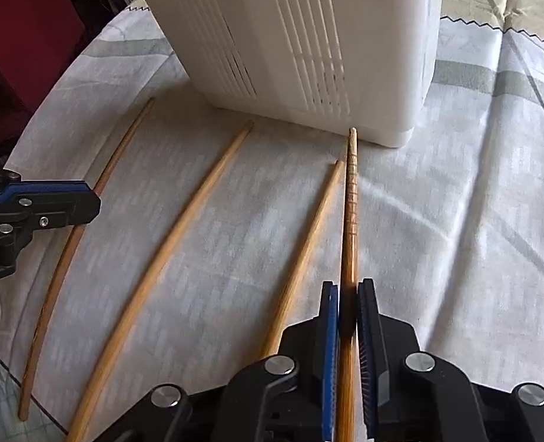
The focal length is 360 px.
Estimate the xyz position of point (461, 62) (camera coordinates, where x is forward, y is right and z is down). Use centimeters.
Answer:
(18.8, 11.4, -10.0)

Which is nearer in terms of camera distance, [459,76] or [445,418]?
[445,418]

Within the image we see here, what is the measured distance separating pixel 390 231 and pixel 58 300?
20.3cm

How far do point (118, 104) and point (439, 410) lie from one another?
0.283m

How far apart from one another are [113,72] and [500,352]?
0.343 meters

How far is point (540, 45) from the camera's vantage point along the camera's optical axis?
0.582 feet

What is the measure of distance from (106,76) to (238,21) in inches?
8.09

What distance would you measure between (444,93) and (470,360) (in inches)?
5.72

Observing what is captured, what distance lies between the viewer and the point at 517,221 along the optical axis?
14.2 centimetres

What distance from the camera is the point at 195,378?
0.519ft

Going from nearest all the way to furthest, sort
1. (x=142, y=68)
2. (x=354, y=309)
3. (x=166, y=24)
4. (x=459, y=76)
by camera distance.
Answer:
(x=354, y=309) < (x=166, y=24) < (x=459, y=76) < (x=142, y=68)

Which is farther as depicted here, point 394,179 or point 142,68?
point 142,68

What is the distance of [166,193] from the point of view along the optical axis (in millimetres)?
206

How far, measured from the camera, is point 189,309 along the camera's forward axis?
17.3 cm

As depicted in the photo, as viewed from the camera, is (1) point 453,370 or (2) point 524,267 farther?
(2) point 524,267

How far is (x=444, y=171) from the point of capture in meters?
0.163

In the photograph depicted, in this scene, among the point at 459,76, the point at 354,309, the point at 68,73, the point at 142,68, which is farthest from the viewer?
the point at 68,73

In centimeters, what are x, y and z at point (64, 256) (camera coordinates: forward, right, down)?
(21.3, -14.0, 2.4)

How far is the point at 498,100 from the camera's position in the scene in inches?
6.69

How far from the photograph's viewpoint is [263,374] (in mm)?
79

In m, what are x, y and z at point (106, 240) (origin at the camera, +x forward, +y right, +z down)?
(0.206, -0.102, 0.012)

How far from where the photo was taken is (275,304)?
0.162m

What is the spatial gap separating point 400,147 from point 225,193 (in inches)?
3.75
